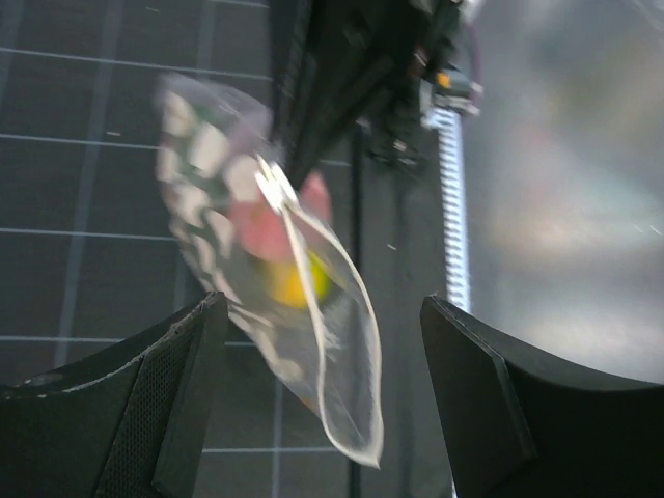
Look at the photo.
| range to the surface at (385, 476) | 415 mm |
| range to the surface at (351, 252) | 465 mm |
| range to the surface at (162, 472) | 90 mm |
| range to the surface at (84, 328) | 406 mm |
| range to the surface at (84, 68) | 462 mm |
| range to the surface at (147, 55) | 477 mm |
| the surface at (101, 61) depth estimate | 467 mm |
| Distance (the surface at (84, 328), the surface at (162, 472)) | 381 mm |
